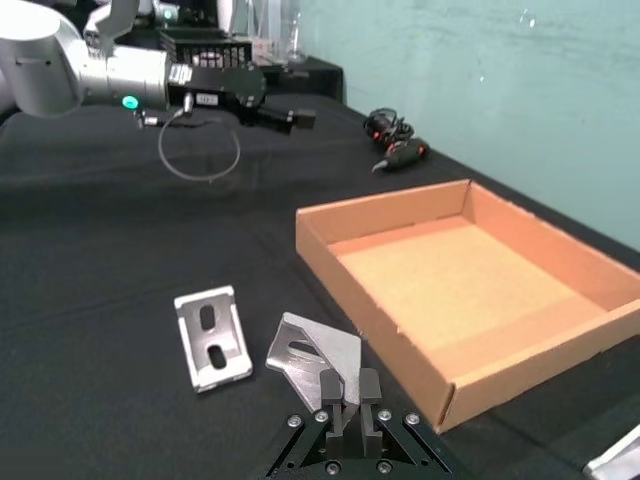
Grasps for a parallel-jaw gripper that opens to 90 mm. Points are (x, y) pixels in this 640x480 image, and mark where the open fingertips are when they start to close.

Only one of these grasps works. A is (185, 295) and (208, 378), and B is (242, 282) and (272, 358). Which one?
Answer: A

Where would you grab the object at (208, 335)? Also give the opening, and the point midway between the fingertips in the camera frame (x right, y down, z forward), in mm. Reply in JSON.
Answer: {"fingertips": [[164, 350], [254, 325]], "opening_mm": 57, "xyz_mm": [-69, 61, 251]}

